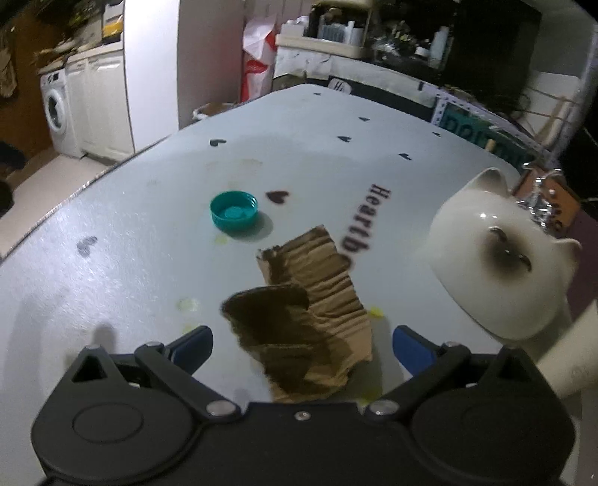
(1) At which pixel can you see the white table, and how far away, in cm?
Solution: x=112, y=284, 19.9 centimeters
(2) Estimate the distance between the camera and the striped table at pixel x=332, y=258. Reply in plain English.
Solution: I don't see a striped table.
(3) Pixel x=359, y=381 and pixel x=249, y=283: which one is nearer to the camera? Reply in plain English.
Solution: Looks like pixel x=359, y=381.
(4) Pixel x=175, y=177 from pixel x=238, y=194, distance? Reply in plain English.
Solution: Best guess: 10.4 centimeters.
